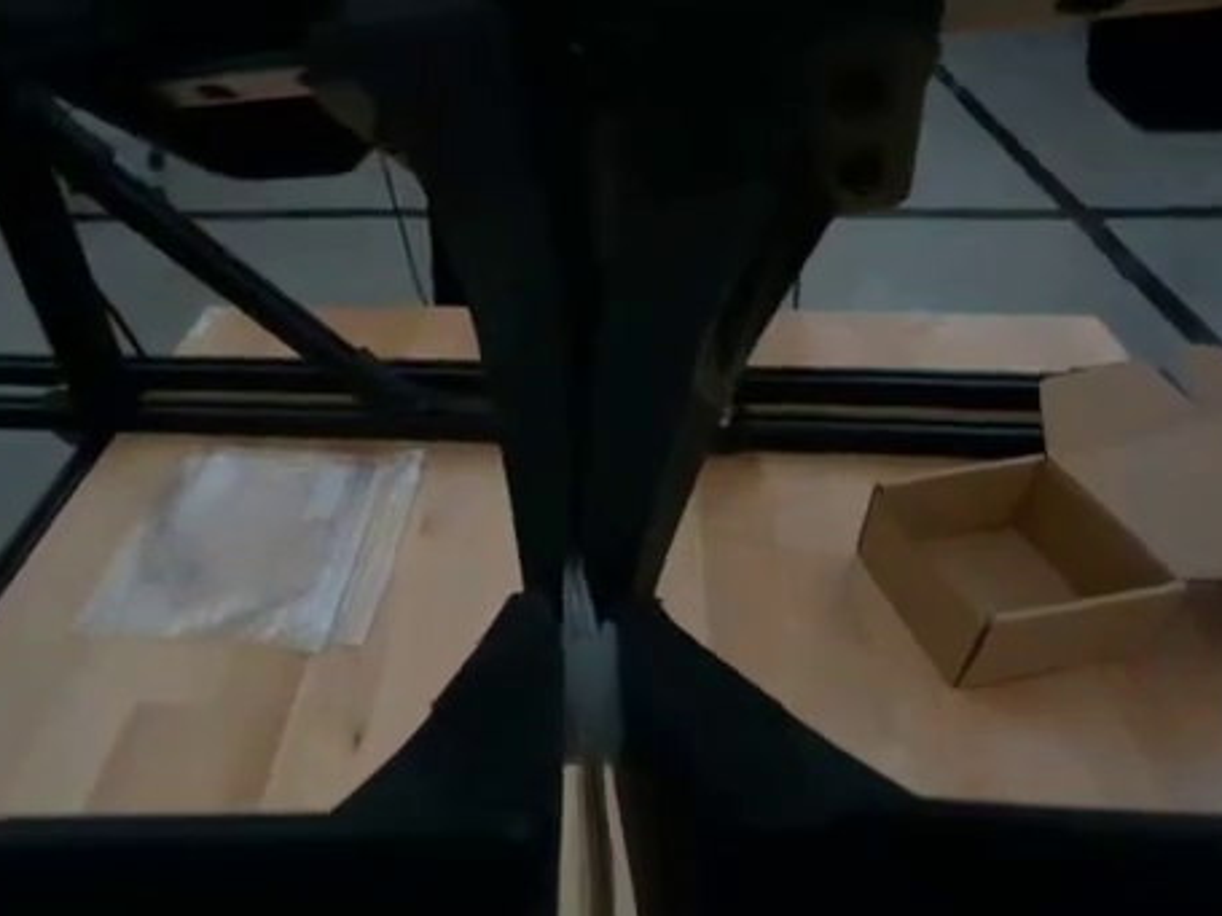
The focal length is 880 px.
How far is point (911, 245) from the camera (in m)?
2.264
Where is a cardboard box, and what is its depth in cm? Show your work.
Position in the image: (1032, 554)
Endpoints: (1052, 377), (1158, 639)
Apparent size = sqrt((1158 - 1052)**2 + (639 - 377)**2) = 283 px
Physical size ~ 15.6 cm
Depth = focal length * physical size / apparent size = 880 * 15.6 / 283 = 48.5 cm
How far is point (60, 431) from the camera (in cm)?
64.3
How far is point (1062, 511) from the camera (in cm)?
47.8
